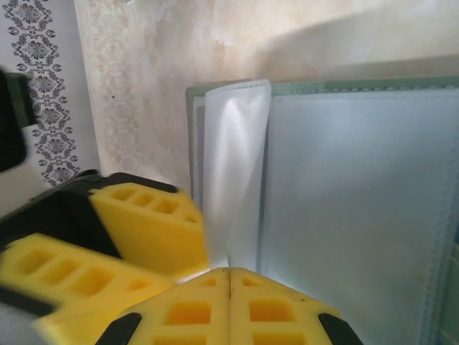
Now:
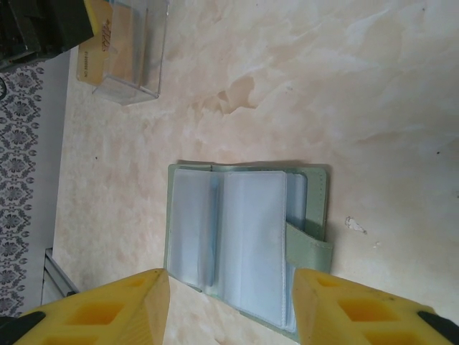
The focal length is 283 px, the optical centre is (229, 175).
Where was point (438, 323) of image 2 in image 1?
on the gripper
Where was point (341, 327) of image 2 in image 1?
on the gripper
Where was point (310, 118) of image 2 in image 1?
out of view
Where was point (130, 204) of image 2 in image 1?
[151, 155]
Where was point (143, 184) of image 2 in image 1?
[159, 127]
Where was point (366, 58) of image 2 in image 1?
out of view
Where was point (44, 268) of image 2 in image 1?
hidden
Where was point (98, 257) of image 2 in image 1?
hidden
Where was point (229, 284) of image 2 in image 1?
hidden
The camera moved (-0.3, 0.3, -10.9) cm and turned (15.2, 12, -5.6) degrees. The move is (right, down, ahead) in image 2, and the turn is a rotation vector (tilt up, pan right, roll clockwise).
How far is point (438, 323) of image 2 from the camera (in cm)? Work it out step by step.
Same point in image 1: it moves with the camera, so can't triangulate
Depth ≈ 5.9 cm
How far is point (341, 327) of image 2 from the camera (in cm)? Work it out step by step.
Same point in image 1: it moves with the camera, so can't triangulate
Depth ≈ 5.8 cm
